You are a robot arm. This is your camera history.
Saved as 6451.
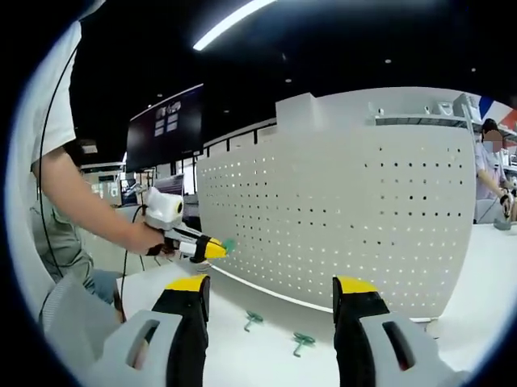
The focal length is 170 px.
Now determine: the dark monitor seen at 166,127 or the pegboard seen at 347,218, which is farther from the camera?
the dark monitor
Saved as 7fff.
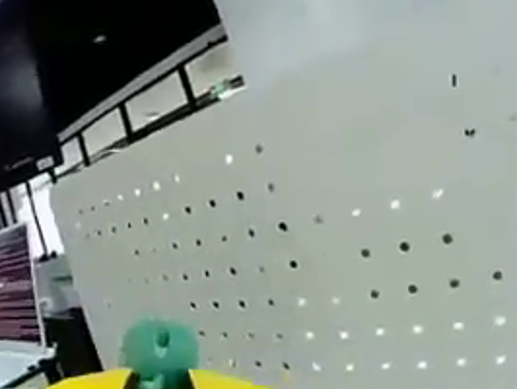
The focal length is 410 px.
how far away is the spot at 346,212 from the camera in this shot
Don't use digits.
two hundred forty millimetres
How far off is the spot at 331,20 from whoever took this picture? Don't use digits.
two thousand six hundred twenty millimetres
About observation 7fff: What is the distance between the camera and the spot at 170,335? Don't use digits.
one hundred nineteen millimetres
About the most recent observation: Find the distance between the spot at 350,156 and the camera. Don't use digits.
two hundred thirty-one millimetres
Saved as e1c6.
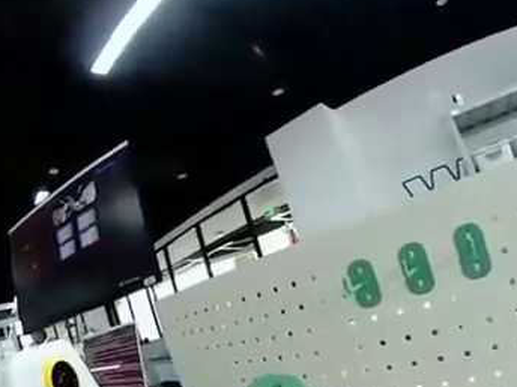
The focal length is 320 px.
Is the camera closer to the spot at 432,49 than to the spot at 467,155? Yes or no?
no
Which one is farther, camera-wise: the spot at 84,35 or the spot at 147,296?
the spot at 147,296
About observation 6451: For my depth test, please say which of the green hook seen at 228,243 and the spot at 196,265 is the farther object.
the spot at 196,265
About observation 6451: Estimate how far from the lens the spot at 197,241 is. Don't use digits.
three hundred one millimetres
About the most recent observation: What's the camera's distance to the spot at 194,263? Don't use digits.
five thousand fifty-three millimetres
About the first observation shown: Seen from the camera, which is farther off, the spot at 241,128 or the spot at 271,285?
the spot at 241,128
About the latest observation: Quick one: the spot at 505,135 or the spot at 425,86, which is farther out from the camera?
the spot at 425,86
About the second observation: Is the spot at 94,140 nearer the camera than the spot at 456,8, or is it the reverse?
the spot at 456,8
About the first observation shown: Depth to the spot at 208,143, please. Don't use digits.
four thousand eight hundred seventy-six millimetres
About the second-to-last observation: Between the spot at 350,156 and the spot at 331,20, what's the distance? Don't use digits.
two thousand six hundred ninety-two millimetres
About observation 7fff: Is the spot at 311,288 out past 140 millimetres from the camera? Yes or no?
yes
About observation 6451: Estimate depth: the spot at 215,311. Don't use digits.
three hundred twenty-six millimetres
